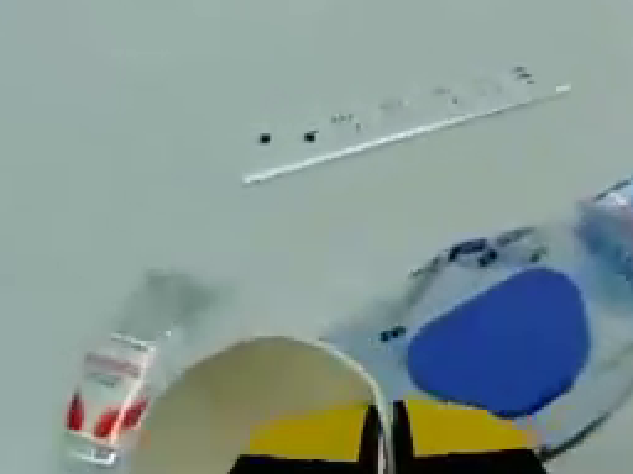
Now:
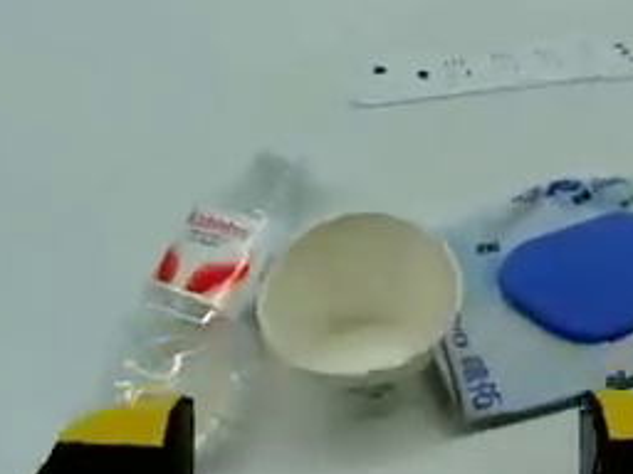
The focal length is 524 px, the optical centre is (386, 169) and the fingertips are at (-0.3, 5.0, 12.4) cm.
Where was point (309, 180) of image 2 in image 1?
[203, 282]
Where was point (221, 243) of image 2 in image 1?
[118, 382]
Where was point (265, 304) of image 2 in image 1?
[157, 452]
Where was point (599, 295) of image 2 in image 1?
[515, 364]
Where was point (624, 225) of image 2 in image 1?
[535, 283]
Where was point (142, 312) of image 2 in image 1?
[62, 451]
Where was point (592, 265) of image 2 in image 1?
[505, 333]
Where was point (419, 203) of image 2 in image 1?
[315, 293]
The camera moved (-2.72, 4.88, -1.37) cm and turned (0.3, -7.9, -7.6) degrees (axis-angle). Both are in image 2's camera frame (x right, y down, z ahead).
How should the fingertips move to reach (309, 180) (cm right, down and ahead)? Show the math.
Same point in image 1: (203, 282)
Lens distortion: significant, but it mostly cancels in the depth
Corrected for the turn = (203, 282) rotated by (-0.3, 7.9, 7.6) degrees = (268, 261)
Shift in y = 261 - 180 = 81 px
Pixels from centre = 261 - 169 = 92 px
Depth = (focal length × move down - pixels from centre × move ahead) / shift = (524 × 4.88 - 92 × (-1.37)) / 81 = (2557.12 - (-126.04)) / 81 = 2683.16 / 81 = 33.1 cm
Right of the camera = (x - centre x) × depth / focal length = (309 - 386) × 33.1 / 524 = -4.9 cm
Down from the camera = (y - centre y) × depth / focal length = (180 - 169) × 33.1 / 524 = 0.7 cm
From the fingertips = (right, down, depth) - fingertips = (-4.9, 0.7, 33.1) - (-0.3, 5.0, 12.4) = (-4.6, -4.3, 20.7) cm
Would the fingertips close on that exact spot? no
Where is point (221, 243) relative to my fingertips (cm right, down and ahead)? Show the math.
Same point in image 1: (118, 382)
Lens distortion: too large to triangulate
Depth ≈ 22.4 cm
Right of the camera ≈ -7.4 cm
Down from the camera ≈ 3.3 cm
From the fingertips = (right, down, depth) - fingertips = (-7.4, 3.3, 22.4) - (-0.3, 5.0, 12.4) = (-7.1, -1.7, 10.0) cm
Would the fingertips close on that exact spot? no
